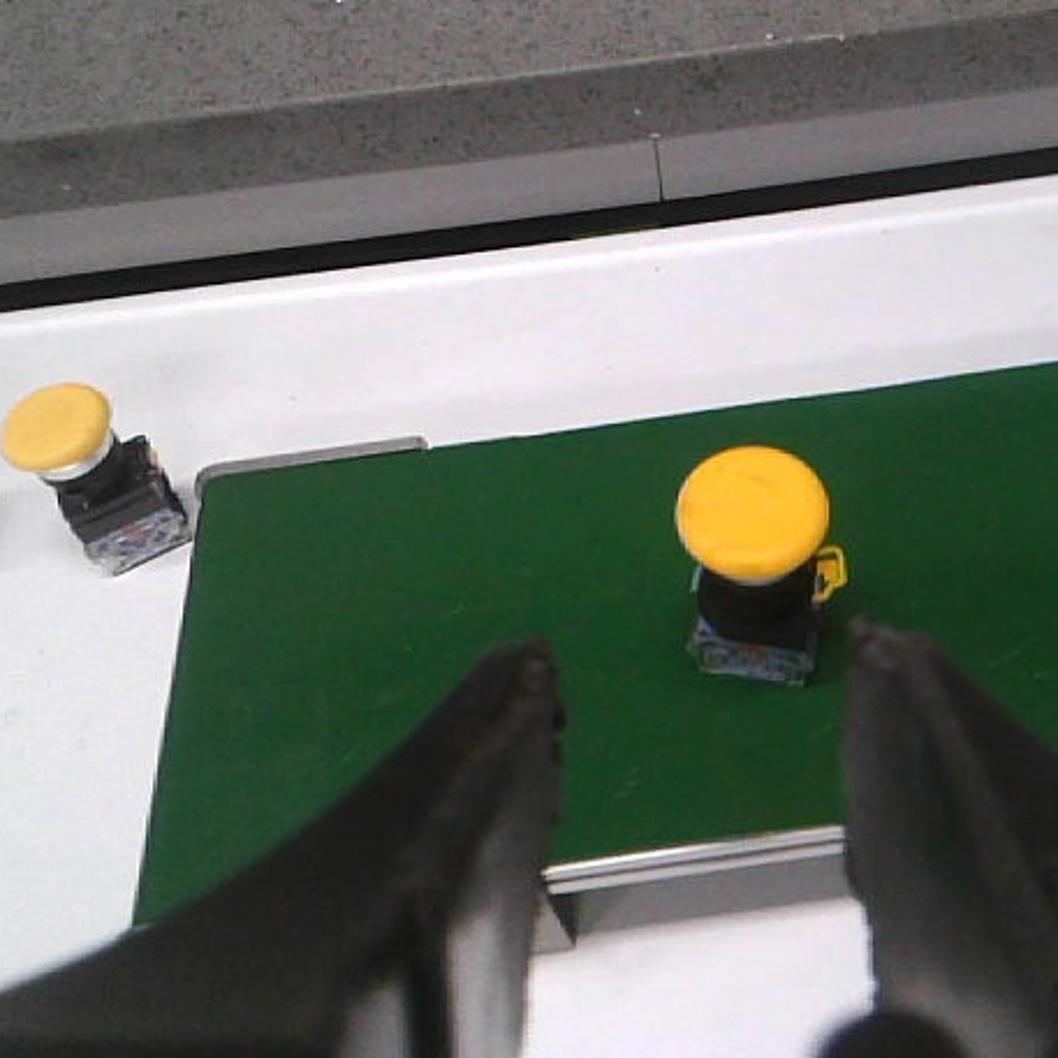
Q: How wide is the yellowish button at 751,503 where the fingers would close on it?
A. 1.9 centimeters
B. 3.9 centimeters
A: B
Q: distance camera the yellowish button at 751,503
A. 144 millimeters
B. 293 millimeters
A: B
